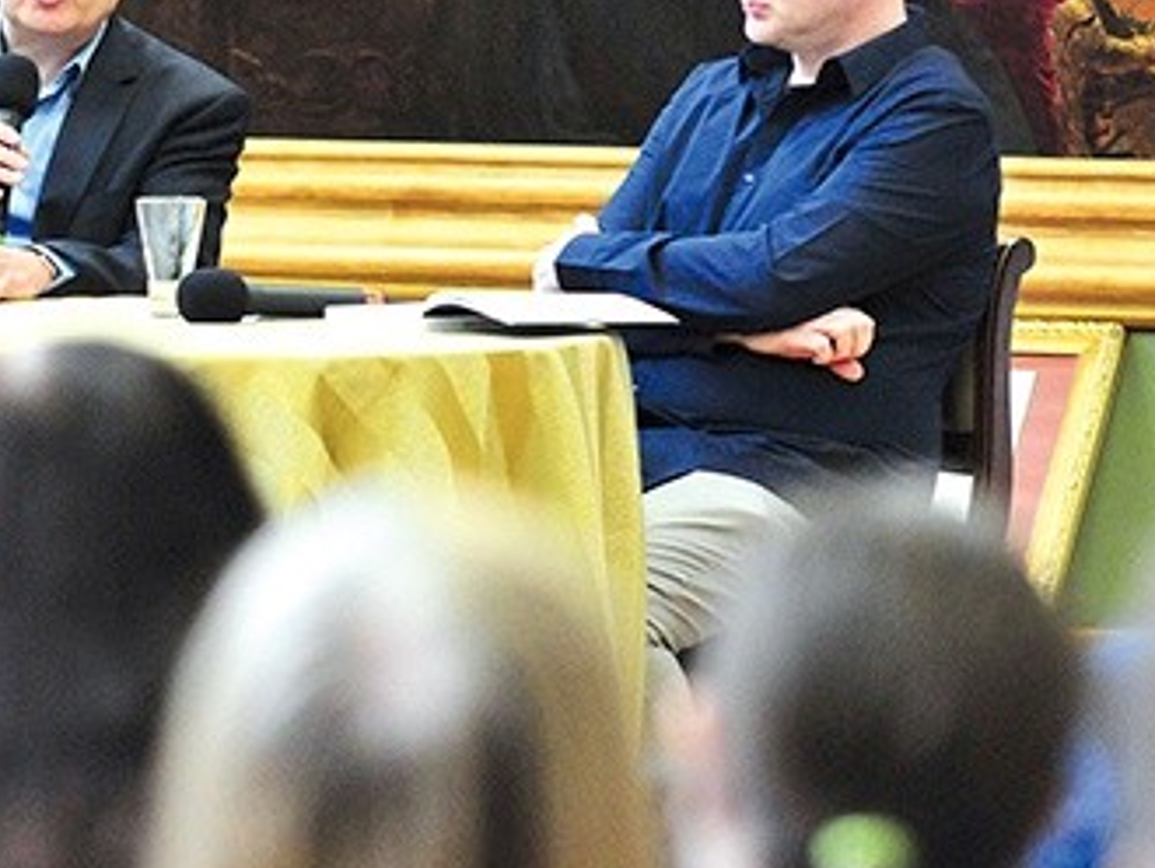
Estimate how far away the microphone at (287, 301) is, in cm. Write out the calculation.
Opposite edges: (175, 297), (374, 297)
Physical size parallel to the image plane ≈ 25.4 cm
Size in the image = 374 − 175 = 199 px
Focal length ≈ 6630 px
Distance = focal length × physical size / size in the image = 6630 × 25.4 / 199 = 846.2 cm
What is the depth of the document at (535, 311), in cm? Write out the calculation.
Opposite edges: (421, 313), (670, 313)
Physical size parallel to the image plane ≈ 32.0 cm
Size in the image = 670 − 421 = 249 px
Distance = focal length × physical size / size in the image = 6630 × 32.0 / 249 = 852.0 cm
